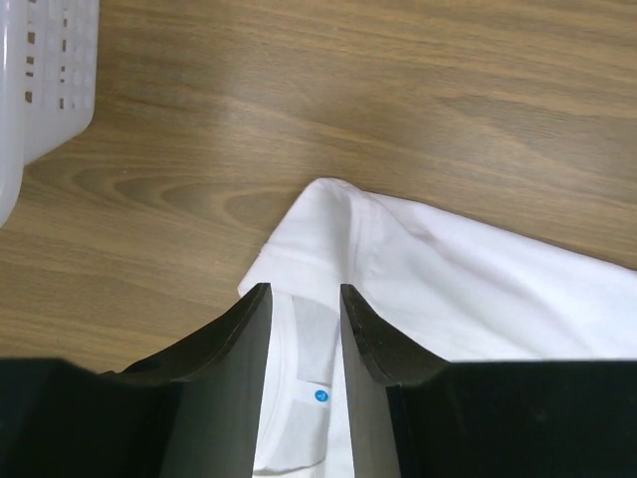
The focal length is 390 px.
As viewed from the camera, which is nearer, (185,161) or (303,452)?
(185,161)

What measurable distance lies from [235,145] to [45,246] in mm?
131

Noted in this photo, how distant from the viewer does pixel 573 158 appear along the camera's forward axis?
206 millimetres

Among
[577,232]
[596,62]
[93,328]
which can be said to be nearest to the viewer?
[596,62]

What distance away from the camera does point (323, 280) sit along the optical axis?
228 mm

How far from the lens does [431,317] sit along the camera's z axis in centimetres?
23.0

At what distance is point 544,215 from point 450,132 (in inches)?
2.80

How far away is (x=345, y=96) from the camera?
0.202 meters

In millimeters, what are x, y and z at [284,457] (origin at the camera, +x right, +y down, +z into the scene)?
(-25, 144, 261)

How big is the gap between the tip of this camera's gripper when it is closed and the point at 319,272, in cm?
7.8

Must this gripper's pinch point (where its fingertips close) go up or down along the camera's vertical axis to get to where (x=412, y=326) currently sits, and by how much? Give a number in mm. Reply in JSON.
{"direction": "down", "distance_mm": 30}

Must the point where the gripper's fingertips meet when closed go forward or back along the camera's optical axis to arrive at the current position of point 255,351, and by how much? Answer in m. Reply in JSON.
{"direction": "back", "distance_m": 0.037}

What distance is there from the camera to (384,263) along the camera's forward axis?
22.4 centimetres

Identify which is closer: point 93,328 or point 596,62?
point 596,62

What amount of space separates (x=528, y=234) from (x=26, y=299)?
30.2cm

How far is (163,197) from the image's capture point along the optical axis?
0.718 ft

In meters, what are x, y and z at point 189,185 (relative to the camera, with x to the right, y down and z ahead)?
(-0.073, -0.032, 0.216)

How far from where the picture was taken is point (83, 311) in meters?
0.239

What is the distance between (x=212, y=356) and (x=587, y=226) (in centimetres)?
22.0

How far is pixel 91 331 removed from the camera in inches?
9.56

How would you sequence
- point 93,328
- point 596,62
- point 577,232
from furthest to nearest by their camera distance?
point 93,328, point 577,232, point 596,62

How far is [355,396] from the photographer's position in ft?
0.276

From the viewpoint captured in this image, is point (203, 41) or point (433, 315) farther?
point (433, 315)

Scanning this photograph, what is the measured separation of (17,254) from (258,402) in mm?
203

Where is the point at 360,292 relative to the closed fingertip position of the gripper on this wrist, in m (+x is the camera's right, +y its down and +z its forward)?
(0.030, 0.010, 0.079)

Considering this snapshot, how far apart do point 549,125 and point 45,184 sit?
0.913 feet

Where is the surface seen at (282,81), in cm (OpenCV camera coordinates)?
(-2.0, -8.4, 20.1)
